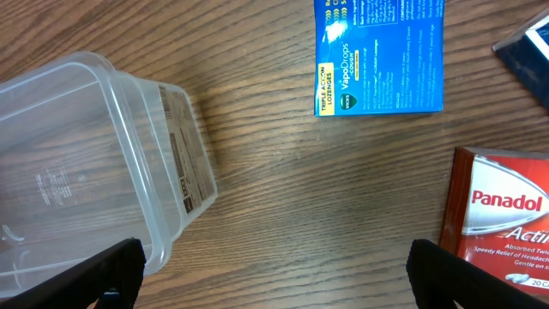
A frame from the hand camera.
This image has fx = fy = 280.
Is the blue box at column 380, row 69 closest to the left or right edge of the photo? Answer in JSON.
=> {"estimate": "right"}
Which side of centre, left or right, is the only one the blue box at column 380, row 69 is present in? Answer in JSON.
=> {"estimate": "right"}
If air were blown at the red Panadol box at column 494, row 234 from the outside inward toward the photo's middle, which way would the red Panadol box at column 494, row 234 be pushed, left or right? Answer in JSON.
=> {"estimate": "left"}
